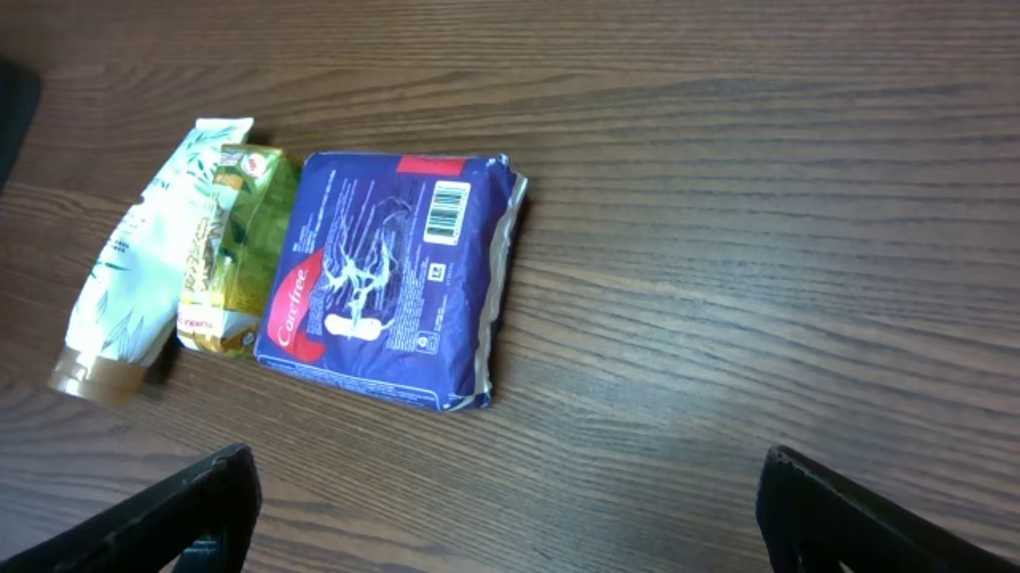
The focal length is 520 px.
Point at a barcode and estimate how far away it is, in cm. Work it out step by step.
Location: (448, 207)
Edges: (440, 243), (452, 182)
Size in the image = √((452 - 440)² + (243 - 182)²) = 62 px
True size ≈ 3.2 cm
Depth = focal length · true size / size in the image = 520 · 3.2 / 62 = 26.8 cm
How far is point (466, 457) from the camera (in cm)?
28.6
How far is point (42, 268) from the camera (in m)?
0.44
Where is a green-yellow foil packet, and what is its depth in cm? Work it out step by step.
Location: (252, 190)
Edges: (208, 350), (263, 146)
Size in the image = √((263 - 208)² + (350 - 146)²) = 211 px
True size ≈ 12.8 cm
Depth = focal length · true size / size in the image = 520 · 12.8 / 211 = 31.5 cm
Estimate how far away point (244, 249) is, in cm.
30.6
